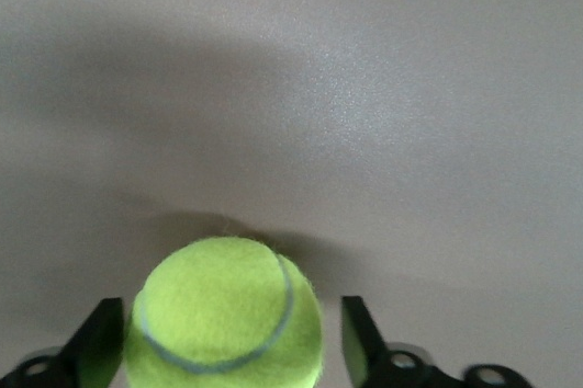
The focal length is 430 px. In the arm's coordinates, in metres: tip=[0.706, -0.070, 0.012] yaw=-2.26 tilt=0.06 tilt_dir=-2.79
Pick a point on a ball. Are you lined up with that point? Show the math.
Ball: pixel (226, 352)
Where the gripper would land: (232, 309)
Error right in the picture ~ -0.001 m
Error up in the picture ~ 0.012 m (as if seen from straight overhead; perspective puts the point's pixel below the landing spot)
Picture right, in the arm's axes = (cos(yaw), sin(yaw)) = (cos(-2.26), sin(-2.26)) = (-0.636, -0.772)
Picture up, in the arm's axes = (-sin(yaw), cos(yaw)) = (0.772, -0.636)
Move = error right * picture right + error up * picture up = -0.001 * (-0.636, -0.772) + 0.012 * (0.772, -0.636) = (0.010, -0.007) m
Target = tip + move = (0.706, -0.070) + (0.010, -0.007) = (0.716, -0.077) m
Distance to move = sqrt(0.010**2 + (-0.007)**2) = 0.012 m
Lined up (within 0.02 m)? 0.012 < 0.02, so yes
